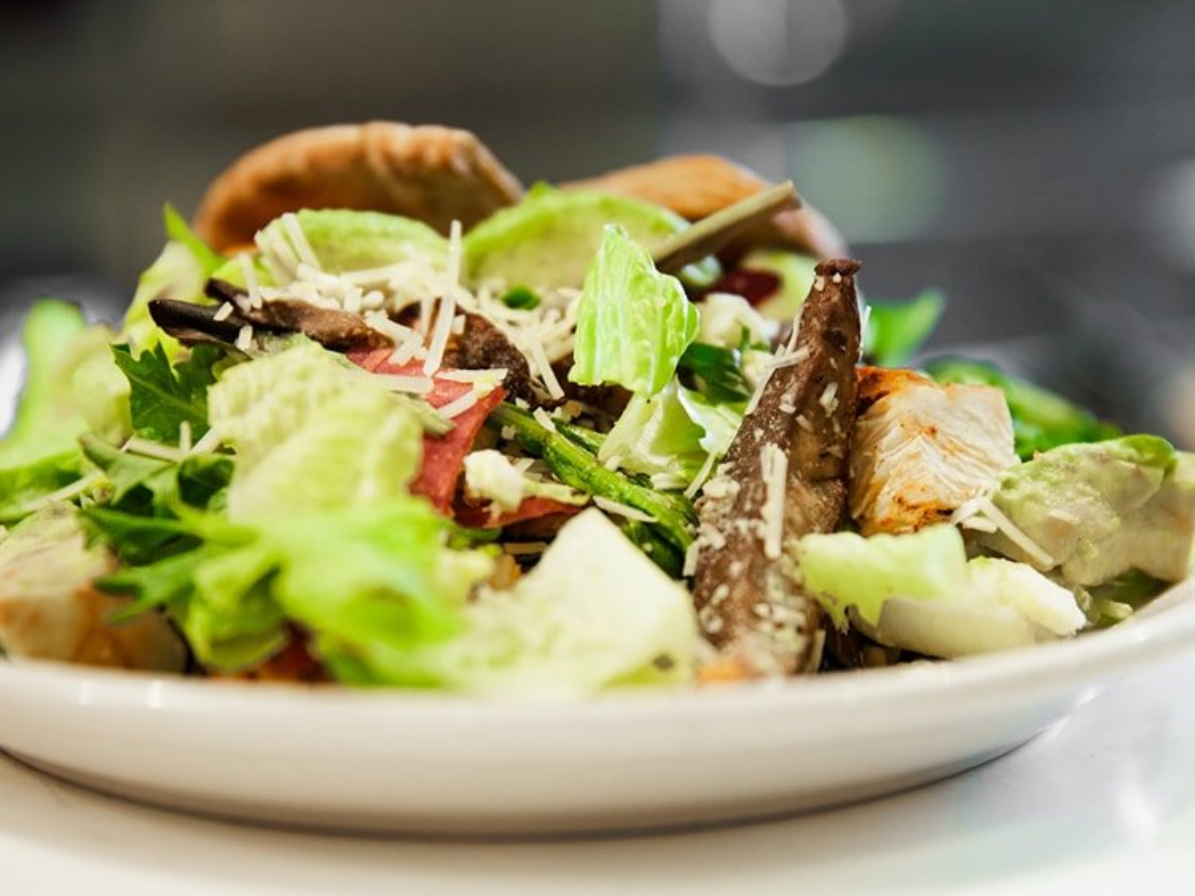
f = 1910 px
**Quick one: depth of the sliced tomato at 438,445 (millimetres)? Don't use digits.**
three hundred sixty millimetres

**the roasted mushroom slice at 779,490 broader than 43 millimetres
Yes or no?**
no

**How wide must the gripper open to fit around the romaine lettuce at 313,434 (millimetres)? Don't use digits.**
thirty-eight millimetres

**Say the depth of the grated cheese at 773,498. Use millimetres. Don't use digits.**
three hundred sixty millimetres

**What is the real-world size of the grated cheese at 773,498 at its longest (millimetres)? Don't use digits.**
twenty-one millimetres

